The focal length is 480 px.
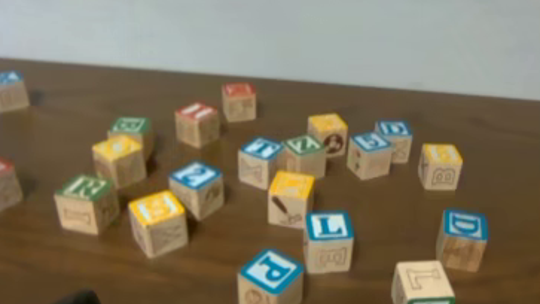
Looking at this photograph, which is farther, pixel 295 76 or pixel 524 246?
pixel 295 76

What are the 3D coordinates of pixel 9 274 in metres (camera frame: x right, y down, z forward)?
(-0.167, 0.080, 0.341)

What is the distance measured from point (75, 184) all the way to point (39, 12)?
0.347 m

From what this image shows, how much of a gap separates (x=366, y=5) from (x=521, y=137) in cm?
23.5

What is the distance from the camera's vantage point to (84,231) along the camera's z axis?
0.375 meters

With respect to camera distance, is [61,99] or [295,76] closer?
[61,99]

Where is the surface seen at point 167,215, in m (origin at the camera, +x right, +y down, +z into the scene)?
(-0.068, 0.043, 0.342)

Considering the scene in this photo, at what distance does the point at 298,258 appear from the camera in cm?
34.6

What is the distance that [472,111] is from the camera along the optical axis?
556mm

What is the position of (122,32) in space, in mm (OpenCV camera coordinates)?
(-177, -147, 628)

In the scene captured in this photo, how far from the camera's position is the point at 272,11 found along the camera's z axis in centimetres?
58.5

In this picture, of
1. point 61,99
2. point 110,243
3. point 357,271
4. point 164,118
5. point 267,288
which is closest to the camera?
point 267,288

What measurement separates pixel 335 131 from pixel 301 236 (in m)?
0.123

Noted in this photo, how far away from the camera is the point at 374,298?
1.025 ft

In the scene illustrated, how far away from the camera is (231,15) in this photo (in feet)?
1.952

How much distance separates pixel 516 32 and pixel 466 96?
9.8cm

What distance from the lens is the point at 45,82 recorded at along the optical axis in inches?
24.06

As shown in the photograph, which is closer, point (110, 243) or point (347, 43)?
point (110, 243)

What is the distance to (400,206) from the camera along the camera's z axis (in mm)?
398

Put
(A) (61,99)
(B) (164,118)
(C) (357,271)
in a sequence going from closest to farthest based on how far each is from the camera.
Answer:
1. (C) (357,271)
2. (B) (164,118)
3. (A) (61,99)

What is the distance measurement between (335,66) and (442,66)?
135 millimetres

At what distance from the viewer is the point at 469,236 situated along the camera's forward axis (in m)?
0.318

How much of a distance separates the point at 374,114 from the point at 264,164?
199mm
